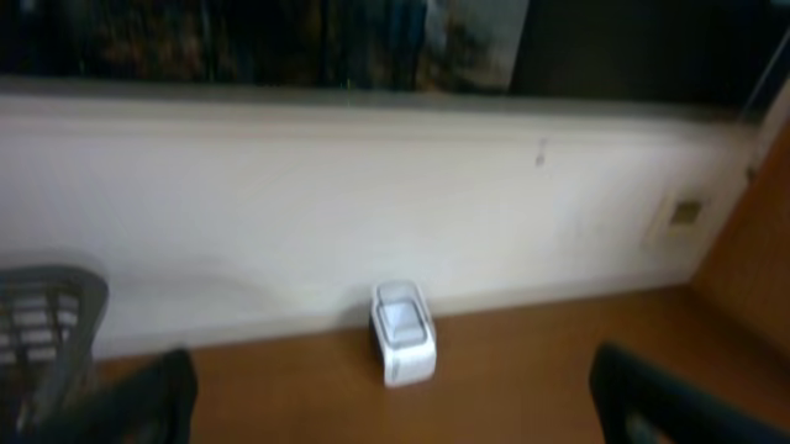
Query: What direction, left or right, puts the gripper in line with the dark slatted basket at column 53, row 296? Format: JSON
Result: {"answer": "left"}
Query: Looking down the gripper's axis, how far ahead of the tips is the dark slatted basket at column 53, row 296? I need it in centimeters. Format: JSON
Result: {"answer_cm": 23}
